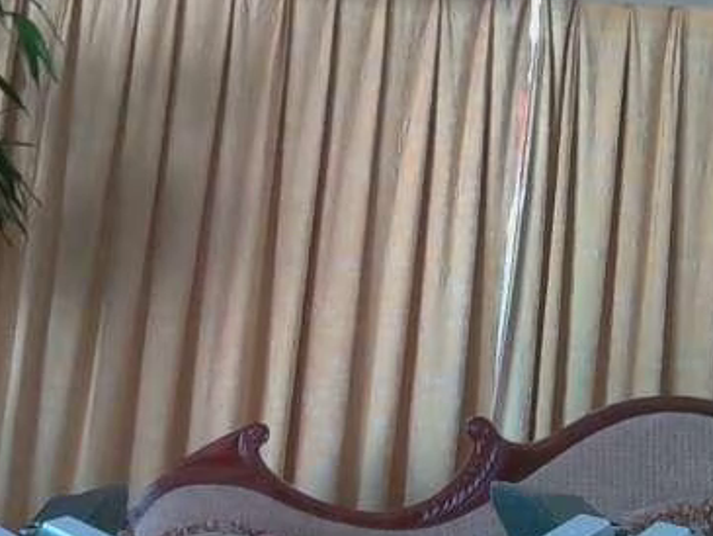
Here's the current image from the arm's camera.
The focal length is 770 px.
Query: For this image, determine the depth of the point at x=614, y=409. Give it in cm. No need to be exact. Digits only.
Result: 200
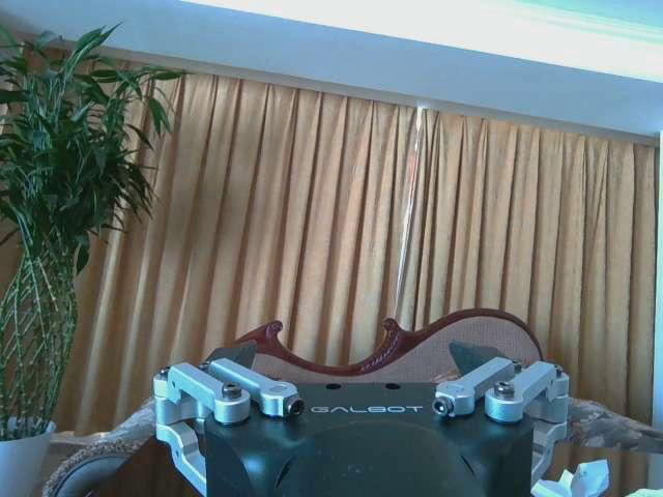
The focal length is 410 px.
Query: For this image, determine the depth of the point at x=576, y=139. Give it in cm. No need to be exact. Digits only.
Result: 283
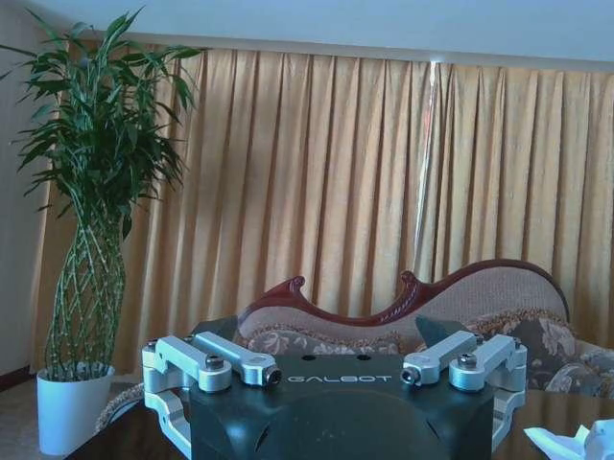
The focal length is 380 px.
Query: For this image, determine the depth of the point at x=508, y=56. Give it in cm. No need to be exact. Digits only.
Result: 233
